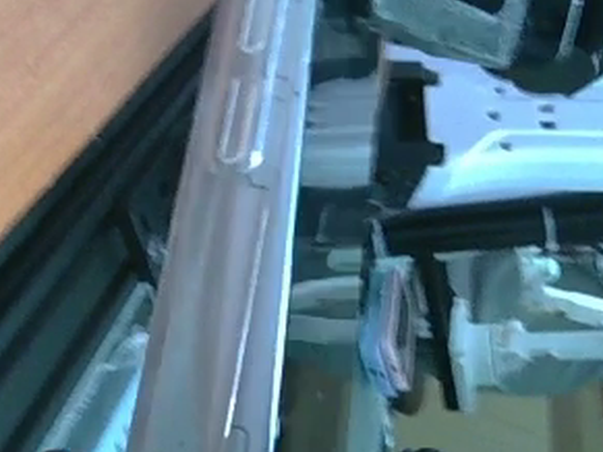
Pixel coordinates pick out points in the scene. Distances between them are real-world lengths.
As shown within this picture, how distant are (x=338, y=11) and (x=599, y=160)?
1.111 feet

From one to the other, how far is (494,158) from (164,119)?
19.6 centimetres

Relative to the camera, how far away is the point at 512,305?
149.8 cm

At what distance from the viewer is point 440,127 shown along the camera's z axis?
1.446ft

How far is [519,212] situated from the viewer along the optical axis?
0.807 m

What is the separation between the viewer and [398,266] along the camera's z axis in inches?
41.56

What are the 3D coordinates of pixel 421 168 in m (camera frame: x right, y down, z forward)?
(0.063, -0.031, 0.436)

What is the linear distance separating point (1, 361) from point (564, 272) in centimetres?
125.0

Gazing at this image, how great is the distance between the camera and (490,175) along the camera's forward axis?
1.467 ft

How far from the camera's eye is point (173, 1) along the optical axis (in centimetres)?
52.9

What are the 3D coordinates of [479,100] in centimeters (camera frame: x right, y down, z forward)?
(9.5, -6.8, 44.6)

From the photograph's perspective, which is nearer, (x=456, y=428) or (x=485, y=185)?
(x=485, y=185)

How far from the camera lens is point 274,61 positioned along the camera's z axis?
0.105 metres

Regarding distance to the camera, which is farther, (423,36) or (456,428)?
(456,428)

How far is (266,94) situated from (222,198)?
0.016 m

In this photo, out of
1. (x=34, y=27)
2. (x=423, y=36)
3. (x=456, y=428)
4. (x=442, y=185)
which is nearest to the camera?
(x=423, y=36)

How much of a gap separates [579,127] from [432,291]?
1.036 metres

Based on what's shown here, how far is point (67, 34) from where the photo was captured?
15.75 inches

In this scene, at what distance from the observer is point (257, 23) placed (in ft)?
0.353

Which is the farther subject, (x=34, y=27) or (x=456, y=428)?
(x=456, y=428)

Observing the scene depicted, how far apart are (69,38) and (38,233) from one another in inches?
4.18

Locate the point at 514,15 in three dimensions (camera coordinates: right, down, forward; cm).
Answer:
(4.7, -4.7, 18.3)

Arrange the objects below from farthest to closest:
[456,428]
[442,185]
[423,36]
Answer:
[456,428] → [442,185] → [423,36]
